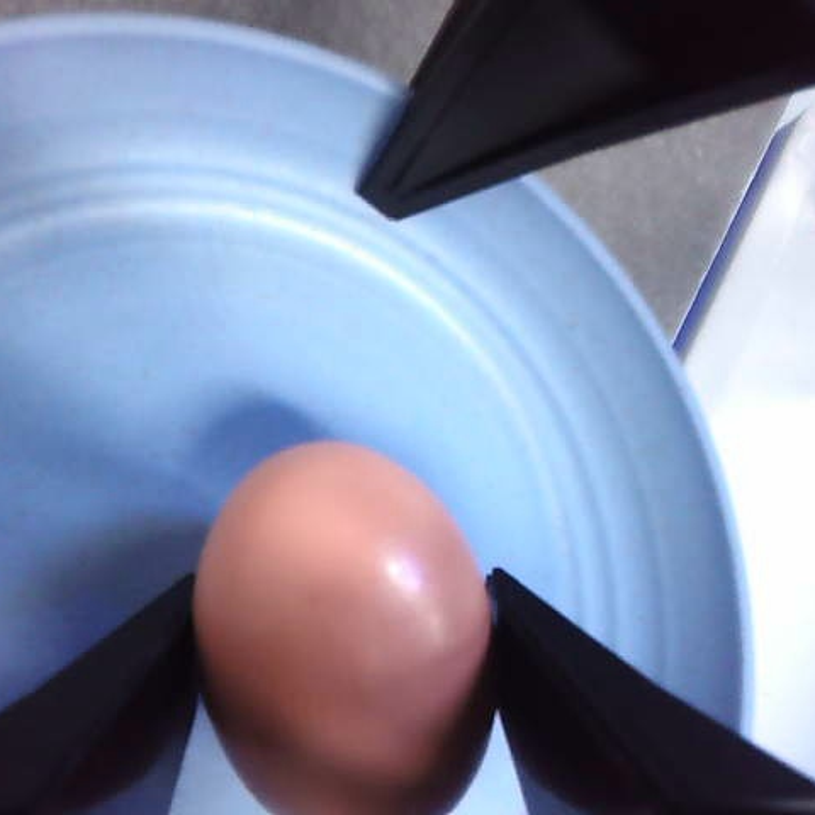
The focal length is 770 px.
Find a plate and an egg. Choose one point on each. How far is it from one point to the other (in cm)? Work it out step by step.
Plate: pixel (99, 275), depth ~ 14.3 cm
Egg: pixel (343, 601), depth ~ 9.3 cm
Difference across the image ~ 6.6 cm
Depth difference = 14.3 - 9.3 = 5.0 cm
Distance = sqrt(difference across the image**2 + depth difference**2) = sqrt(6.6**2 + 5.0**2) = 8.3 cm
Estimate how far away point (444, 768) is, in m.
0.098
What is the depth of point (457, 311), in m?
0.165
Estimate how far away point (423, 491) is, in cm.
10.8
